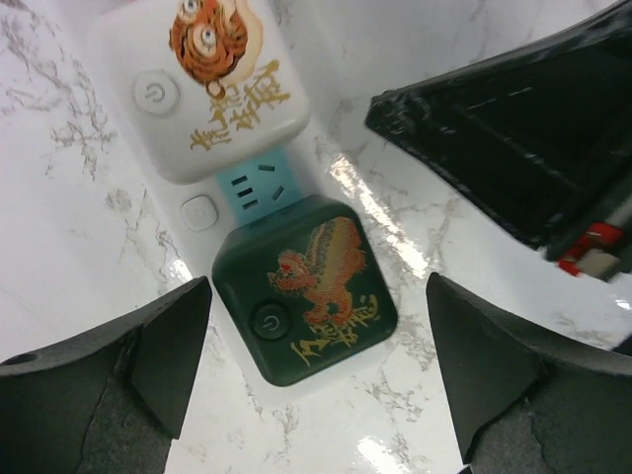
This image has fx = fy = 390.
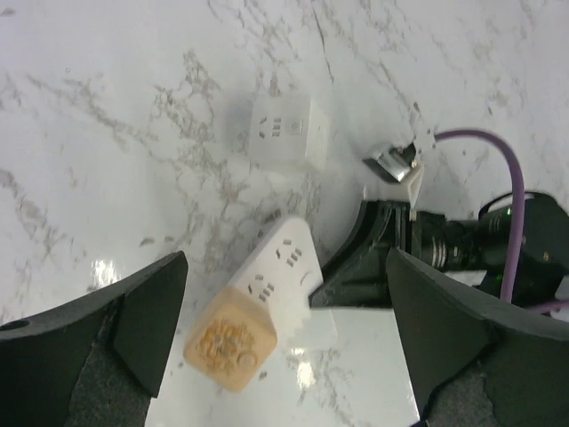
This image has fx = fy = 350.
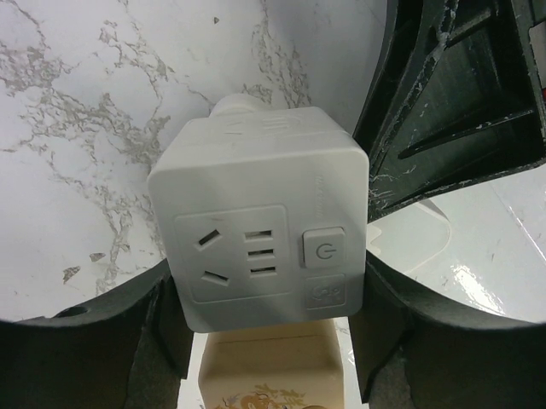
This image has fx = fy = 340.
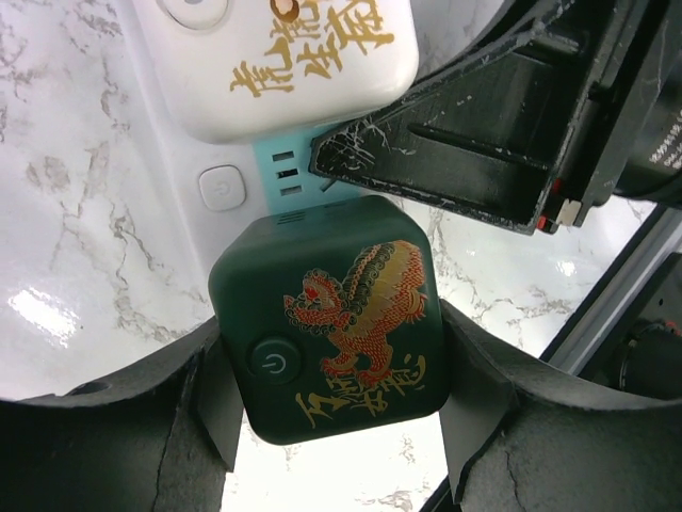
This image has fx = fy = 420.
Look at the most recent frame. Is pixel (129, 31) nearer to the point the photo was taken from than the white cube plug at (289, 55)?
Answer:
No.
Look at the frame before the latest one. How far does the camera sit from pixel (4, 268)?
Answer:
Its depth is about 7.9 in.
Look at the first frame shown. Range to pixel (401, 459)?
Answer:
Around 10.3 in.
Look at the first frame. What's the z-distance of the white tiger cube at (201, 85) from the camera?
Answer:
Estimated at 4.8 in.
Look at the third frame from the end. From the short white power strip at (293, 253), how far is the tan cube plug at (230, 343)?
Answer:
Best guess: 4.0 in.
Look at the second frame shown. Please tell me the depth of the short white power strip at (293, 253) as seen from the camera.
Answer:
12.8 in.
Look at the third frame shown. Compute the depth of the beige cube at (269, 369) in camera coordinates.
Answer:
5.0 in or so.
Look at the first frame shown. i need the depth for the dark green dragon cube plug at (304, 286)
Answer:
5.4 in or so.
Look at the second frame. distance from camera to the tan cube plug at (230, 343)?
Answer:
The camera is 10.4 in from the tan cube plug at (230, 343).
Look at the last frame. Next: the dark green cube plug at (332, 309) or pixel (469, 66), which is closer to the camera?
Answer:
The dark green cube plug at (332, 309), I think.
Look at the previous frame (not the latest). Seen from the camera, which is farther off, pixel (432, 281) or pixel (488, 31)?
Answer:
The more distant is pixel (432, 281).
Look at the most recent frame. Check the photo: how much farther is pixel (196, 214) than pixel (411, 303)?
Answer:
By about 3.0 in.
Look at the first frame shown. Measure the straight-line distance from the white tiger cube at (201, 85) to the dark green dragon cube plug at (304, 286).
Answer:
They're about 2.9 in apart.
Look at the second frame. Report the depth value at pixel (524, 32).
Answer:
About 20.2 in from the camera.
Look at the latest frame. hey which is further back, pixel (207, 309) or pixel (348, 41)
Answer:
Pixel (207, 309) is the farther one.
